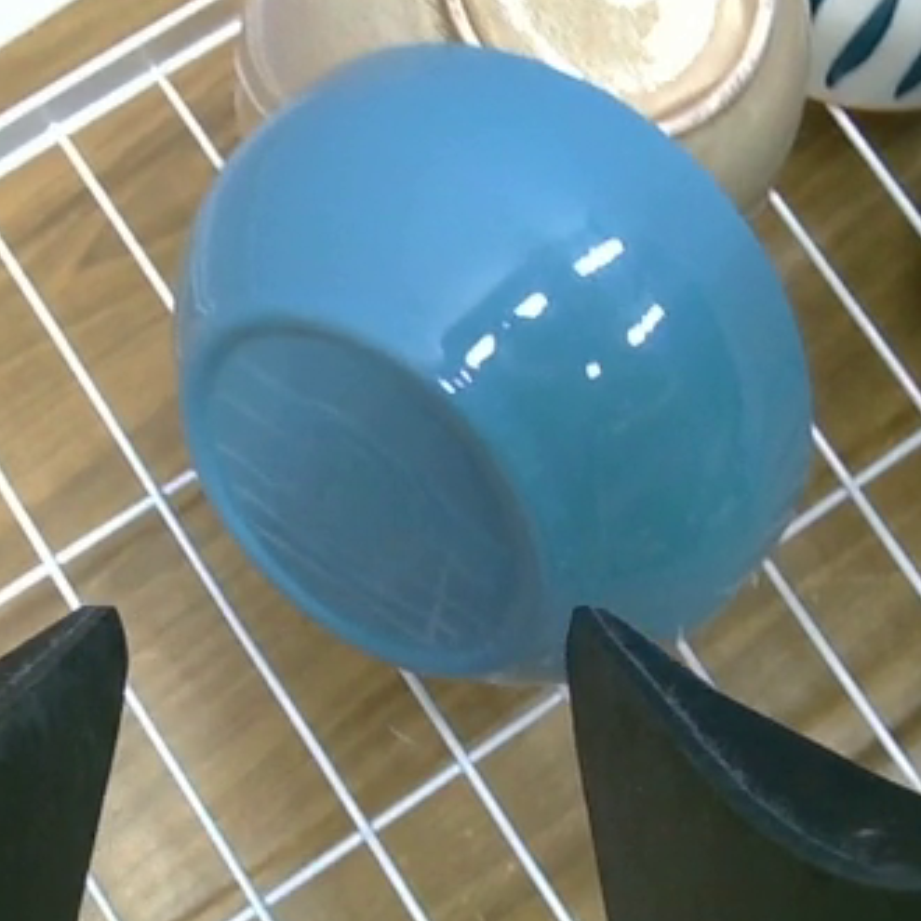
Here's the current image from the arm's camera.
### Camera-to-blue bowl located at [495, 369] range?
About 14.7 centimetres from the camera.

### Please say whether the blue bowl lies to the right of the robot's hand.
yes

